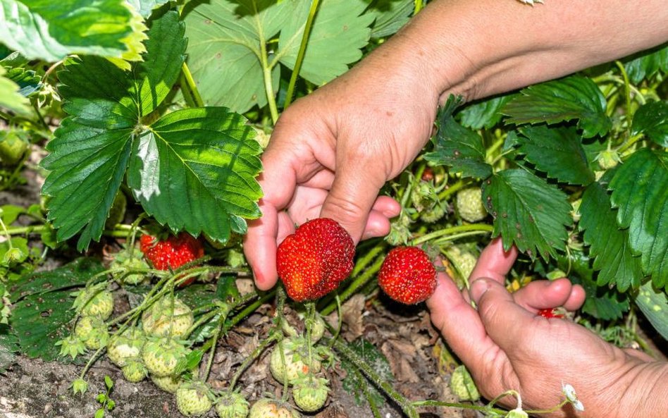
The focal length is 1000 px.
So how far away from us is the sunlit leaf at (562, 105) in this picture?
60.1 cm
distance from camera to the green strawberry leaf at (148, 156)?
54.5 cm
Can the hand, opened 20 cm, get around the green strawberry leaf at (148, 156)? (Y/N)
Y
